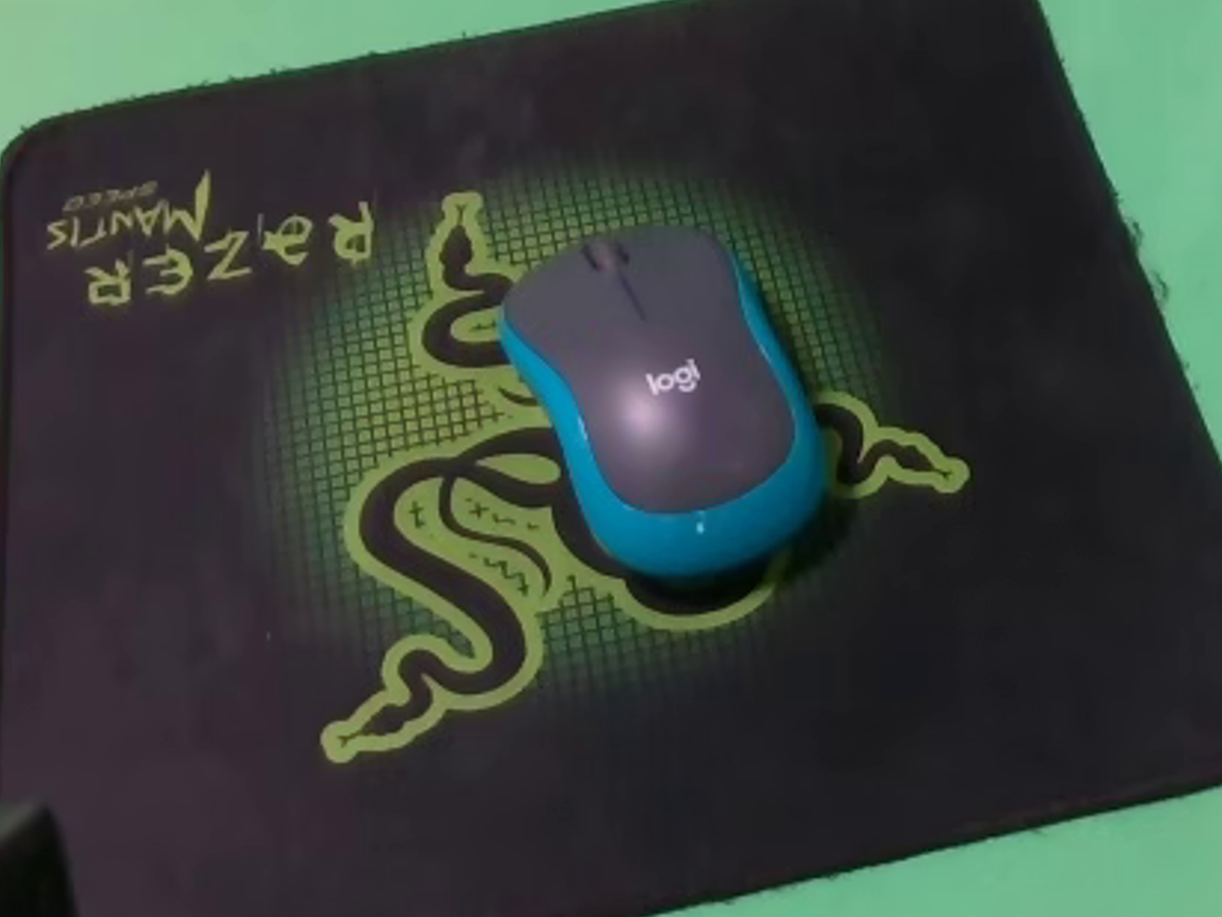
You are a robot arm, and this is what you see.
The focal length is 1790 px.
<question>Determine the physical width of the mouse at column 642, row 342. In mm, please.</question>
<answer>51</answer>
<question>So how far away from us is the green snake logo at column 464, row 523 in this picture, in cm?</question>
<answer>39.2</answer>
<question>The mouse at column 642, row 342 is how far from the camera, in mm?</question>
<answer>372</answer>
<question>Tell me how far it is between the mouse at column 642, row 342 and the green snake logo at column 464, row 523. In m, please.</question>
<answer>0.059</answer>
